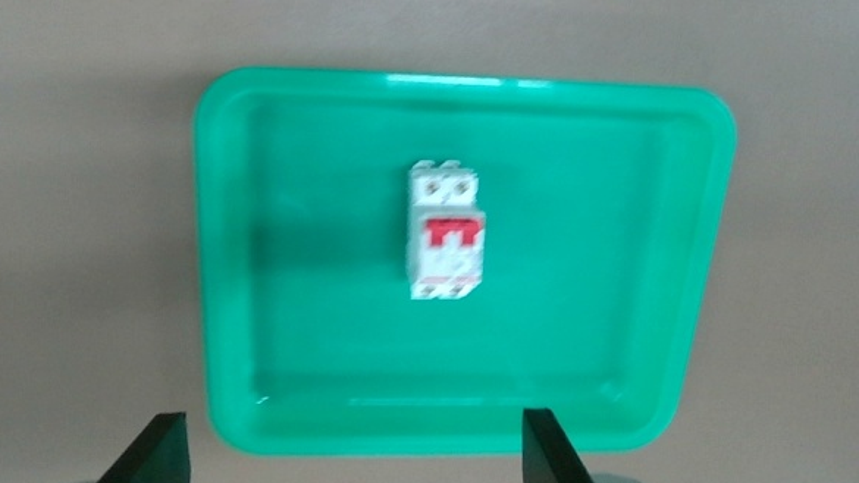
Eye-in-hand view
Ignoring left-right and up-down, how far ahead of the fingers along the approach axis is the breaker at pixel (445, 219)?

15.5 cm

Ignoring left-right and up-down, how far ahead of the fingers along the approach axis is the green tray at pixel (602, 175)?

22.8 cm

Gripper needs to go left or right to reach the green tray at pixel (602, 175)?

right

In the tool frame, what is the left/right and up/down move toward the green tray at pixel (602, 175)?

right by 15.5 cm / up by 6.0 cm

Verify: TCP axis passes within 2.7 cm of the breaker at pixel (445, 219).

no

